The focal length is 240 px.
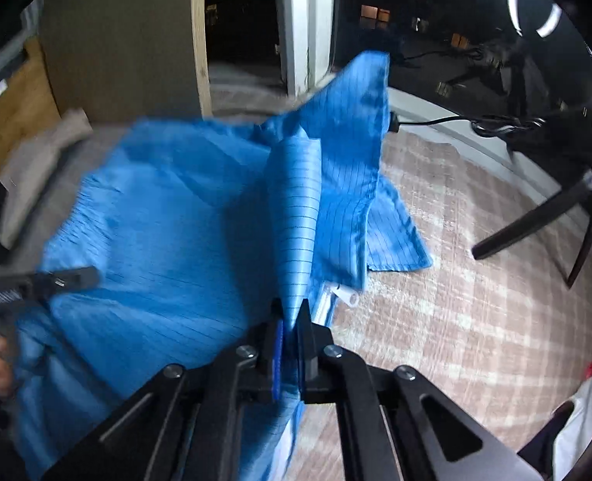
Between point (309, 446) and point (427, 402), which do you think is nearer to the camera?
point (427, 402)

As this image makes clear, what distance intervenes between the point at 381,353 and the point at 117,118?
1.386 feet

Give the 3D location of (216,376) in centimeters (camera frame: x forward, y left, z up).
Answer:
(6.3, 2.5, -4.3)

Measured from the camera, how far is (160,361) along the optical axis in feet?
0.380

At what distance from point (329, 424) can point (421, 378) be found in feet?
0.463

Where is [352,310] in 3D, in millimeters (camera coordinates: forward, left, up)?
(200, -50, -62)

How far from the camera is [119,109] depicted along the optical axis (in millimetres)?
217

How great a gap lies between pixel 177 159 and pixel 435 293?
10.96 inches

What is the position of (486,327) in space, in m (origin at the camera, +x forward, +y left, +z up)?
(0.183, -0.207, -0.093)

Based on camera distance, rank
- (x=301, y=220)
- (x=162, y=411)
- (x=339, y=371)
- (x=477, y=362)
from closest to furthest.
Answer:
(x=162, y=411)
(x=339, y=371)
(x=301, y=220)
(x=477, y=362)

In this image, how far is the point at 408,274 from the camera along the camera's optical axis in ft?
0.702

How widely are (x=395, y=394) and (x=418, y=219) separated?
222mm

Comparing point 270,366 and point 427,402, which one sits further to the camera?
point 270,366

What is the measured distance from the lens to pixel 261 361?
0.076 meters

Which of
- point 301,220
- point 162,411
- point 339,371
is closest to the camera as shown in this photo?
point 162,411

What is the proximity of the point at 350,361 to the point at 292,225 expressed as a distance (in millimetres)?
71

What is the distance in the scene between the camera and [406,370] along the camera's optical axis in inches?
2.63

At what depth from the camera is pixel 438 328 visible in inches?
7.41

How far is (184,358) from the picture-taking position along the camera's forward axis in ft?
0.387

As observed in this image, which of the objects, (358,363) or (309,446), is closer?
(358,363)

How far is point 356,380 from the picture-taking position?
0.062 m

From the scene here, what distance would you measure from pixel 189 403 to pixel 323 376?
0.047 m

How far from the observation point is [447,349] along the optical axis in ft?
0.583
